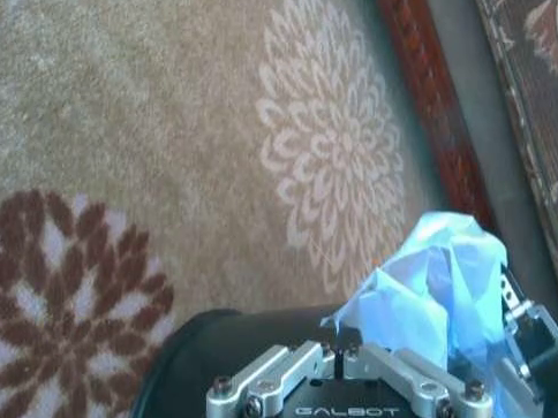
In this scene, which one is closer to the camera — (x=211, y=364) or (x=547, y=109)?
(x=211, y=364)

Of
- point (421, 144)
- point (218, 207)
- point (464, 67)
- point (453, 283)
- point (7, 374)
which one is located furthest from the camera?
point (421, 144)

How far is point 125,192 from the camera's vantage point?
0.405m

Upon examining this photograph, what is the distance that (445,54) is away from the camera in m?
0.689

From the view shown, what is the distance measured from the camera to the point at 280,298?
1.741ft

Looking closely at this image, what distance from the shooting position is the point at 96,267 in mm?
376

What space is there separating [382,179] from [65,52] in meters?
0.573

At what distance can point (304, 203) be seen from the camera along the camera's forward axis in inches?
23.28

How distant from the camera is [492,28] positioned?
564 mm

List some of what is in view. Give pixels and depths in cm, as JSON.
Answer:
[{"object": "bag", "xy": [439, 283], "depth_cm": 22.5}]

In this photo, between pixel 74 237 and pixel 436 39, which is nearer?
pixel 74 237

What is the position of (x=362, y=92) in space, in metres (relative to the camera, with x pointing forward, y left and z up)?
(0.763, -0.174, 0.181)

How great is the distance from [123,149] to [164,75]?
88 mm

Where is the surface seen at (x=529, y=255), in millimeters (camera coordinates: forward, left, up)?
(782, -561, -77)

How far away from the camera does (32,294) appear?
33.9 cm

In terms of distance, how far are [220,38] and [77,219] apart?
0.857ft

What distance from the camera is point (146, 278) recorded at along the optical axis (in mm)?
407

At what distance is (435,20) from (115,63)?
548 millimetres
